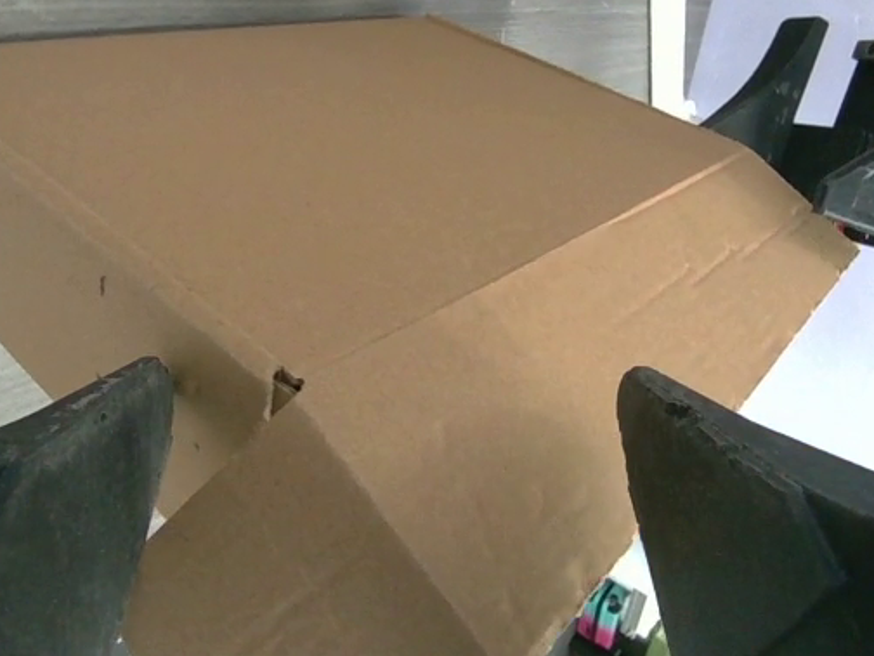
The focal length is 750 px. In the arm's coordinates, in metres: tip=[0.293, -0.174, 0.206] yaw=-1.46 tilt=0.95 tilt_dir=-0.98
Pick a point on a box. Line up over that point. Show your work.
Box: pixel (328, 184)
Where the gripper would land: (391, 365)
Error right in the picture ≈ 0.034 m (as if seen from straight overhead; perspective puts the point's pixel left of the landing spot)
Error up in the picture ≈ 0.016 m
Picture right, in the arm's axes = (cos(yaw), sin(yaw)) = (cos(-1.46), sin(-1.46)) = (0.111, -0.994)
Picture up, in the arm's axes = (-sin(yaw), cos(yaw)) = (0.994, 0.111)
Move = error right * picture right + error up * picture up = 0.034 * (0.111, -0.994) + 0.016 * (0.994, 0.111) = (0.020, -0.032) m
Target = tip + move = (0.293, -0.174) + (0.020, -0.032) = (0.313, -0.206) m
Length of the move = sqrt(0.020^2 + (-0.032)^2) = 0.038 m
Lined up before the move (within 0.02 m)? 0.038 >= 0.02, so no
